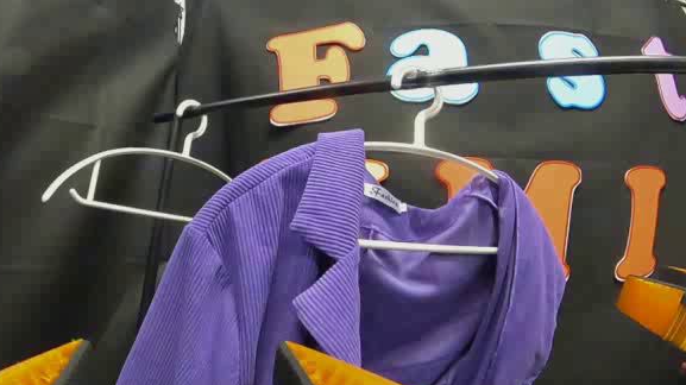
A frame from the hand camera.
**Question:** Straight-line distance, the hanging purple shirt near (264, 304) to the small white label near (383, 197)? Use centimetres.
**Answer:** 16.5 cm.

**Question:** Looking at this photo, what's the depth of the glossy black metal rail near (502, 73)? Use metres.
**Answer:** 0.336 m.

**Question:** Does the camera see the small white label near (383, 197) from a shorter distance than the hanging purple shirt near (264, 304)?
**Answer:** No.

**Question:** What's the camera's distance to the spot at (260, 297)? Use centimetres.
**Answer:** 27.8 cm.

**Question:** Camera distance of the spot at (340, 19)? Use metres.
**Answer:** 0.983 m.

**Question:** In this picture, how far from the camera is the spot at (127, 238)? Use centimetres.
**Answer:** 83.1 cm.

